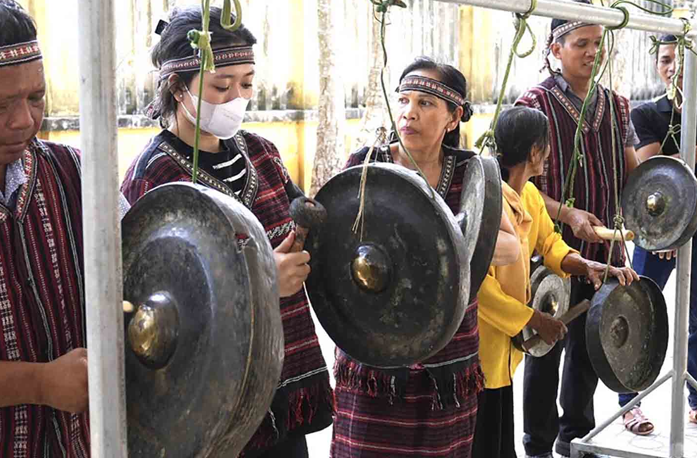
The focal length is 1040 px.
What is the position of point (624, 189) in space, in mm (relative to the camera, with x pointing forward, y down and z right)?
(4334, -158, 1116)

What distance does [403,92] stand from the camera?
9.71 ft

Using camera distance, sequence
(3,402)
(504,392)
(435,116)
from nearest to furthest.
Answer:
(3,402), (435,116), (504,392)

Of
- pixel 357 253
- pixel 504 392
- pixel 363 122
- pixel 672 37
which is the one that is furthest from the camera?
pixel 363 122

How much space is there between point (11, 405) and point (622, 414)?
3321 millimetres

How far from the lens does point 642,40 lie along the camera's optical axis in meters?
14.8

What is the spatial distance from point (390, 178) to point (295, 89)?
7360 millimetres

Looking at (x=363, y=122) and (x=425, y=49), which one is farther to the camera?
(x=425, y=49)

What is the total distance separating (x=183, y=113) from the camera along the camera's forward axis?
2.35 m

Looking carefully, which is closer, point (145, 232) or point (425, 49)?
point (145, 232)

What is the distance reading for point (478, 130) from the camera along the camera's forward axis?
11769mm

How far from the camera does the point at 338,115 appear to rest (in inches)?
347

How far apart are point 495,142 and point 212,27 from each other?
1.46 meters

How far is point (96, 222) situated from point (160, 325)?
0.62ft

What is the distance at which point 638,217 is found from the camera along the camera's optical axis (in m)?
4.28

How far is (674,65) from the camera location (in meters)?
4.68

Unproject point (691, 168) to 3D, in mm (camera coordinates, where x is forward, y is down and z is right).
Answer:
(4370, -244, 1391)

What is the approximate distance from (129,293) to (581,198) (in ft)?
9.20

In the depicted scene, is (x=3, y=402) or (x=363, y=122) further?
(x=363, y=122)

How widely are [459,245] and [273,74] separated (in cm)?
731

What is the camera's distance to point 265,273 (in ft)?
4.94

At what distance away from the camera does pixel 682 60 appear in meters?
4.36

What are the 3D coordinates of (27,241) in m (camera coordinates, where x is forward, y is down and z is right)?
(1.73, 0.02, -0.54)
